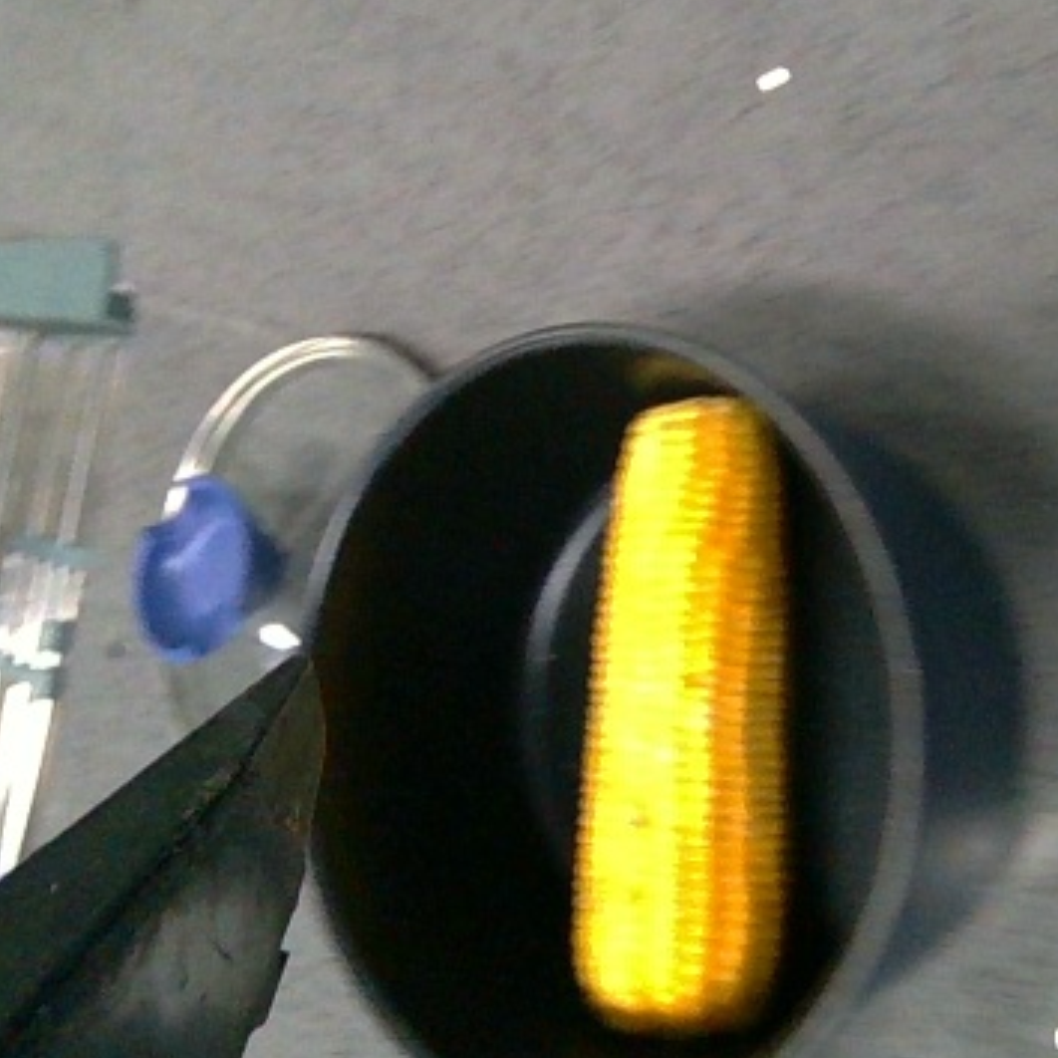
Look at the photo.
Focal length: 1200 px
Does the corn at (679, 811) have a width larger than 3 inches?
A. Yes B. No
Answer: B
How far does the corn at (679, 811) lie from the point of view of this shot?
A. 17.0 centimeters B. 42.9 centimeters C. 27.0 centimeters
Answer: C
